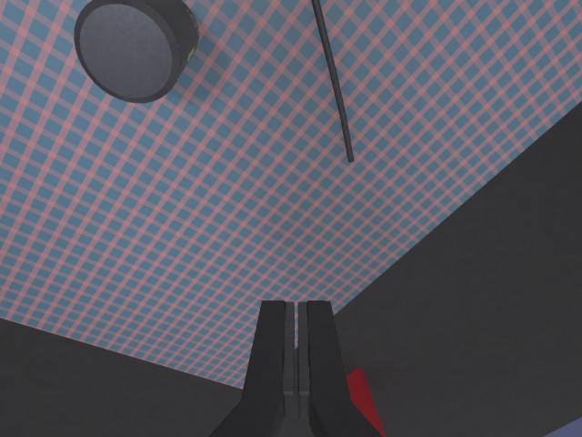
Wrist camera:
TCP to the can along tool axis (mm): 135
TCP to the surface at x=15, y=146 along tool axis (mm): 243
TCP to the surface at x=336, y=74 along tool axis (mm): 286
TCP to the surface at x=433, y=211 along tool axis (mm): 315
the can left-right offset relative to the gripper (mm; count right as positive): -84
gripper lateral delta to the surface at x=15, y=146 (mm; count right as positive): -268
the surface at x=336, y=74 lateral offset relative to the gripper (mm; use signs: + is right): 39
